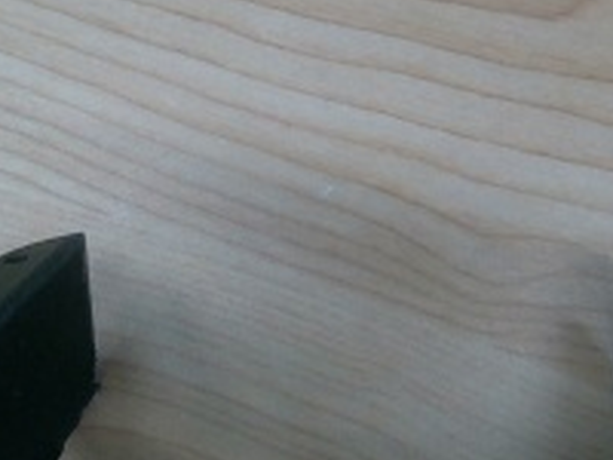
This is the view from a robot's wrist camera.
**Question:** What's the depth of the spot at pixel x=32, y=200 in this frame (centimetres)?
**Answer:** 12 cm

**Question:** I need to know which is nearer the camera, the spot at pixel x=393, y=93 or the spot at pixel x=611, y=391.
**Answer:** the spot at pixel x=611, y=391

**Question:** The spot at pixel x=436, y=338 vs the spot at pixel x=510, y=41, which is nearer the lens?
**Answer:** the spot at pixel x=436, y=338

